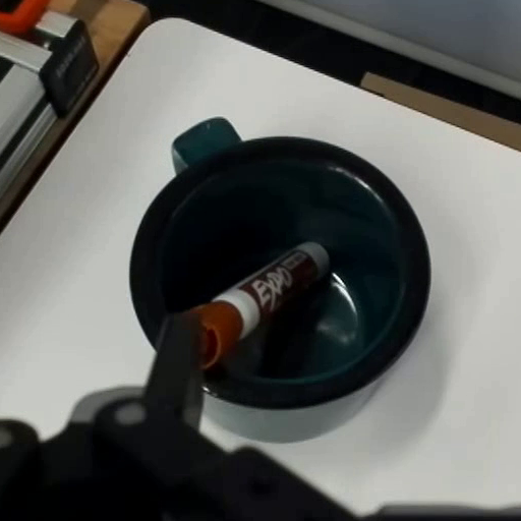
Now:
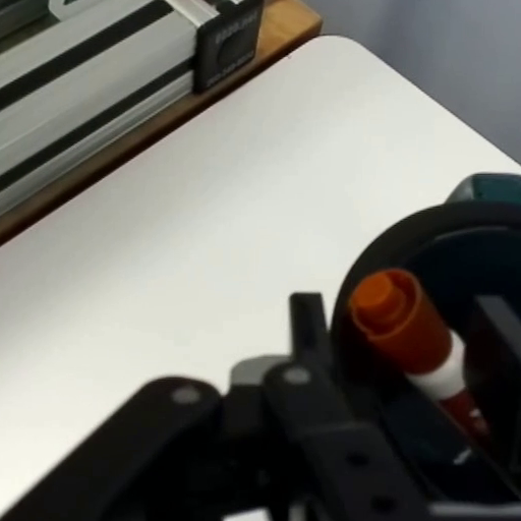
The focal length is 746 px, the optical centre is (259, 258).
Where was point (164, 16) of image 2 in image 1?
[8, 72]
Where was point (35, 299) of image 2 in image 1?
out of view
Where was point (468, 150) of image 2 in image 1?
[300, 83]
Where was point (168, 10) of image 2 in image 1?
[10, 65]
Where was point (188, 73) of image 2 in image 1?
[48, 106]
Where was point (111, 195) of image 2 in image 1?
[24, 229]
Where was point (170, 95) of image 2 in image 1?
[40, 128]
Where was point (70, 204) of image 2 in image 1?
out of view
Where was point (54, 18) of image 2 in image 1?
out of view
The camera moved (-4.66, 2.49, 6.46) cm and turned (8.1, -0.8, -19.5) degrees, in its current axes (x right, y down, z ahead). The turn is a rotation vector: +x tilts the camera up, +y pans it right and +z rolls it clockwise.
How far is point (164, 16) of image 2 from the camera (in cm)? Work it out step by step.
Same point in image 1: (8, 72)
Lens distortion: small
With the camera's turn undone = (8, 72) rotated by (-8.1, 0.8, 19.5) degrees = (83, 111)
Disparity in y = 111 - 16 = 95 px
Pixels from centre = 111 - 258 = -147 px
Depth = (focal length · move down - pixels from centre · move ahead) / disparity = (746 · 2.49 - (-147) · 6.46) / 95 = (1857.54 - (-949.62)) / 95 = 2807.16 / 95 = 29.5 cm
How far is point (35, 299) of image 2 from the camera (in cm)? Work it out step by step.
Same point in image 1: out of view, so can't triangulate
Depth by eye ≈ 27.1 cm
